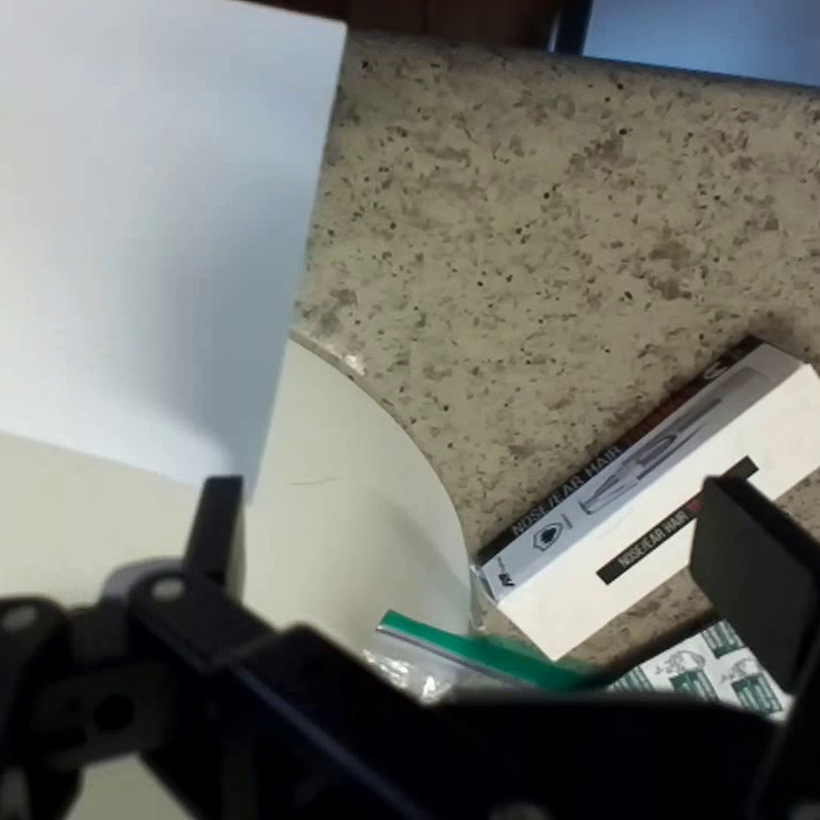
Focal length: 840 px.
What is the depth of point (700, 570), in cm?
15.8
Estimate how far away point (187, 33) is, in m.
0.150
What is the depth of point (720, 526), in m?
0.150
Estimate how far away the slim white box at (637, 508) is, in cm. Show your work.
Real span ≈ 18.3 cm
Edge pixels: (482, 624), (818, 375)
Span in the image = √((818 - 482)² + (624 - 375)²) = 418 px
Depth = focal length × real span / span in the image = 840 × 18.3 / 418 = 36.8 cm
